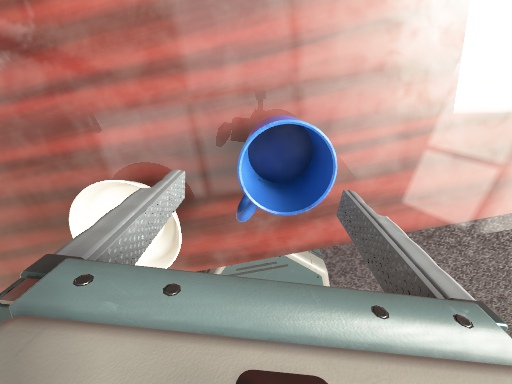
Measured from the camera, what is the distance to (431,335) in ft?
0.214

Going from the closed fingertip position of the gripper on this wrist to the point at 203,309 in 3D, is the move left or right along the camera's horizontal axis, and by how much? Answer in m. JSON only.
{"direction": "left", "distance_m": 0.019}

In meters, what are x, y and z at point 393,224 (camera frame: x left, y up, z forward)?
(-0.083, -0.020, 0.152)

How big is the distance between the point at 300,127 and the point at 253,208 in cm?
11.3

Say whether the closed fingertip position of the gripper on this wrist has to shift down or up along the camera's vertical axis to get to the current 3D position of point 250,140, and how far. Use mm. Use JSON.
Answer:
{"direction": "up", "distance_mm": 46}

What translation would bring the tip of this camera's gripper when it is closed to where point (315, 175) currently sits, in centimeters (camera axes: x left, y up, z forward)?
(-5.9, 1.9, 6.5)

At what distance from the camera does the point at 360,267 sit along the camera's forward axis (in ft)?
4.291

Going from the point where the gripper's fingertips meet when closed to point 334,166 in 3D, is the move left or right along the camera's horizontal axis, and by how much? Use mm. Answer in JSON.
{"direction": "right", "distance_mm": 64}

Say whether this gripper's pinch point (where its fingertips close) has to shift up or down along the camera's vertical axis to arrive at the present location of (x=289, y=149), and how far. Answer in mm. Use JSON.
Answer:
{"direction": "up", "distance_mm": 52}

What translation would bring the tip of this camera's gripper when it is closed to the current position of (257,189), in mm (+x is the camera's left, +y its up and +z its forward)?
(4, 4, 60)

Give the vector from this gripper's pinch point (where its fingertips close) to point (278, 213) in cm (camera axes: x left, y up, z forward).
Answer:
(-1.6, -1.9, 3.3)

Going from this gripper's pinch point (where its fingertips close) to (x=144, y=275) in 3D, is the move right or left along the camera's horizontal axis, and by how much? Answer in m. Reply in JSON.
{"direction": "left", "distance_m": 0.038}

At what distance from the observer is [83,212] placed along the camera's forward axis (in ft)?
1.022

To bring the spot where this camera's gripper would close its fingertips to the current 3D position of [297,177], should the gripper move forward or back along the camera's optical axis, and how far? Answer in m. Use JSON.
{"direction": "forward", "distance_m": 0.104}

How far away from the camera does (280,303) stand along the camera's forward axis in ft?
0.227

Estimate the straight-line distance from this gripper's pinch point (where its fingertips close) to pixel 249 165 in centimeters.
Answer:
9.6

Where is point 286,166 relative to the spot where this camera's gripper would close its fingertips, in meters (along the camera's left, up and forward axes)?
(-0.032, 0.033, 0.100)

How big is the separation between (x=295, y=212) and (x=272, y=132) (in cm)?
10.5

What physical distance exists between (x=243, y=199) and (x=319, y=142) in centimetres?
10.8

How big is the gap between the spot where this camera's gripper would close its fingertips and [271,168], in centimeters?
10.6
